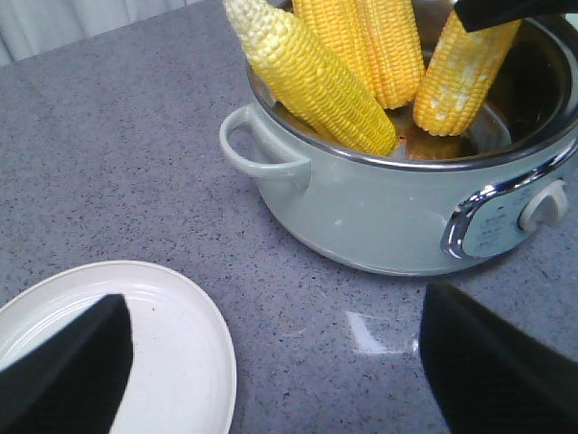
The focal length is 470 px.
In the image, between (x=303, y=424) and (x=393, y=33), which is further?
(x=393, y=33)

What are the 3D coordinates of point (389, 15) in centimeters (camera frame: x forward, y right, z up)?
(37.4, 8.0, 15.9)

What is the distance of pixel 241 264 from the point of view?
395 millimetres

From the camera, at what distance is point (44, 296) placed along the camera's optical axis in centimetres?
35.7

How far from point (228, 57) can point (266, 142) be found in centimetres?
31.2

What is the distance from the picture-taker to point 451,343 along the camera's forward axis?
10.6cm

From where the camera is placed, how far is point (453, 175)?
0.274 metres

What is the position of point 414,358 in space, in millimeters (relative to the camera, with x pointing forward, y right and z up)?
(342, 88, -99)

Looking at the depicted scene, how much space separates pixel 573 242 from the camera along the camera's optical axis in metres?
0.396

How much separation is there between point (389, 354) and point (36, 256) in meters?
0.301

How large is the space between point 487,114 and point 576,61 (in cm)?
9.3

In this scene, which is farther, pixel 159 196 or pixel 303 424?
pixel 159 196

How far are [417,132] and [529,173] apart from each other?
135 mm

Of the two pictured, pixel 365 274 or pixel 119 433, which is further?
pixel 365 274

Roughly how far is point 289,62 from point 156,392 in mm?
233

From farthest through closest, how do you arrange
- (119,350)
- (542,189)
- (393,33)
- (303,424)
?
(393,33) → (303,424) → (542,189) → (119,350)

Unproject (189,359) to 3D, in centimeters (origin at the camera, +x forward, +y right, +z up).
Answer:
(33.6, -6.9, -10.0)

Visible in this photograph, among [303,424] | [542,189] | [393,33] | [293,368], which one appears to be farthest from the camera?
[393,33]

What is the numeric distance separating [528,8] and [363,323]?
230mm

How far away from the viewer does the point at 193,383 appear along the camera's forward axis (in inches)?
12.85

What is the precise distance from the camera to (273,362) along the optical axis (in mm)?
344

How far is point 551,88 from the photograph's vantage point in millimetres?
337

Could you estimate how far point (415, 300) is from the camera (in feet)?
1.210
